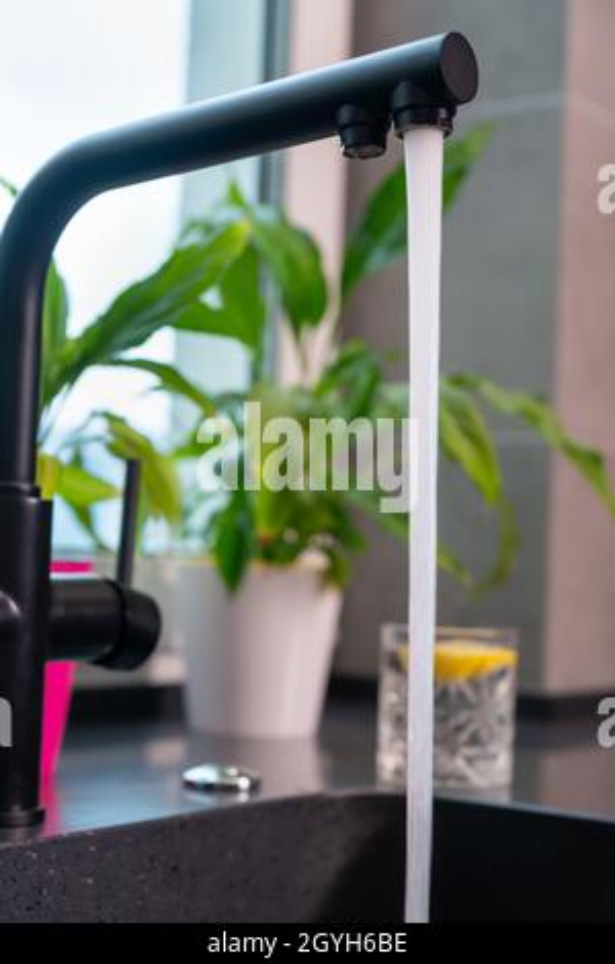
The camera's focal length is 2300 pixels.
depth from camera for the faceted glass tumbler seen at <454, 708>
134.8 cm from the camera.
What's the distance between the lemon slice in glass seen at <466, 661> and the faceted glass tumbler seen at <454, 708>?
roughly 2.9 cm
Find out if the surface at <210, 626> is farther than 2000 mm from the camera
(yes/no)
No
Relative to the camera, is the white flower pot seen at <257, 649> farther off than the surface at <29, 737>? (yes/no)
Yes
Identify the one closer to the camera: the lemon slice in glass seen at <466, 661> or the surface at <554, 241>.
The lemon slice in glass seen at <466, 661> is closer.
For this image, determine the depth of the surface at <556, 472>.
About 172.5 cm from the camera.
